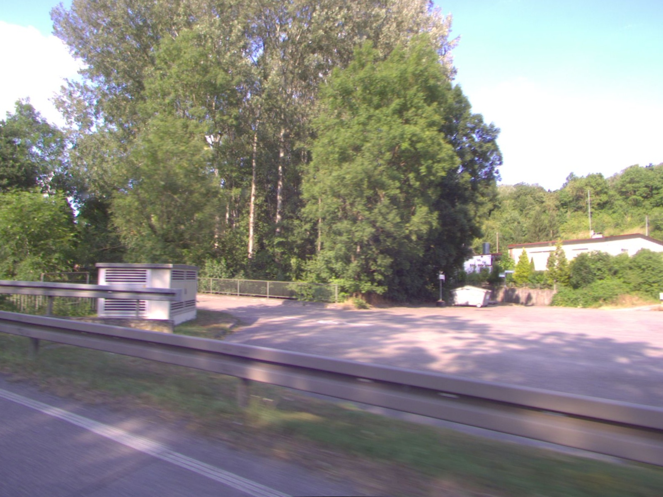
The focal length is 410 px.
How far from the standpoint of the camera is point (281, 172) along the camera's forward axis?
3656 centimetres

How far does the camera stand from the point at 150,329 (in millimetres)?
10171

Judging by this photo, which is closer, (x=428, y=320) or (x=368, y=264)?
(x=428, y=320)

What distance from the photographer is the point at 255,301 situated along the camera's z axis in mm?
24231

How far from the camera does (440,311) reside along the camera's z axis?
22.8m

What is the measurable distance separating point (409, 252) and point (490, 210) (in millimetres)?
8376

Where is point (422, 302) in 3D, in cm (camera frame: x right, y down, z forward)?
(695, 394, 3069)

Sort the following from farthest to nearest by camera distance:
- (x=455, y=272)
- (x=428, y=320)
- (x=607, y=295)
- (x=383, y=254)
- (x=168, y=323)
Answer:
(x=607, y=295)
(x=455, y=272)
(x=383, y=254)
(x=428, y=320)
(x=168, y=323)

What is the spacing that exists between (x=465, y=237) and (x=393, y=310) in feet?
30.8

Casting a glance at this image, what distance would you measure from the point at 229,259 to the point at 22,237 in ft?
47.3

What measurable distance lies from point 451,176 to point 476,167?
2288 mm

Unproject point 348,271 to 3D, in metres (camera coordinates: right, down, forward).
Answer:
(1.02, 1.31, 24.54)

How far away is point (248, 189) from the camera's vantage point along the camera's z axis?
3913 centimetres

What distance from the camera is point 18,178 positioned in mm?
24714

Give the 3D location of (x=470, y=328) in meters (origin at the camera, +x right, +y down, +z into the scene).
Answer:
(5.19, 2.85, 15.03)

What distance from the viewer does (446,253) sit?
27641 mm

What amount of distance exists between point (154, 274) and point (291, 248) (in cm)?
2275

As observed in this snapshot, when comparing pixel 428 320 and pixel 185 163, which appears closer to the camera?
pixel 185 163

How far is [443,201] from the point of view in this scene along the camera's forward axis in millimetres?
28076

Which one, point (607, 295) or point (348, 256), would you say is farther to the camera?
point (607, 295)

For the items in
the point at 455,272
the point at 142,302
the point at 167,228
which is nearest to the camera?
the point at 142,302

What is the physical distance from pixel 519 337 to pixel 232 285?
19.6 meters

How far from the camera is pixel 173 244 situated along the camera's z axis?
567 inches
